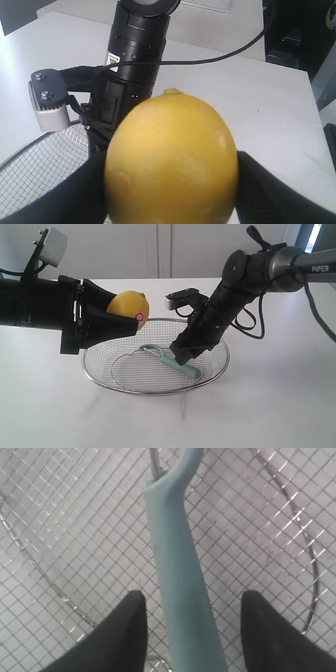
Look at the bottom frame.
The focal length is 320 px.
Query: Is the tool tip left of the basket at pixel (59, 471)? Format: JSON
Result: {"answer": false}
Query: In the end effector frame, what up/down move lines me up with the basket at pixel (59, 471) in millimetres? Format: JSON Count up as positive.
Result: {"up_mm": 45}
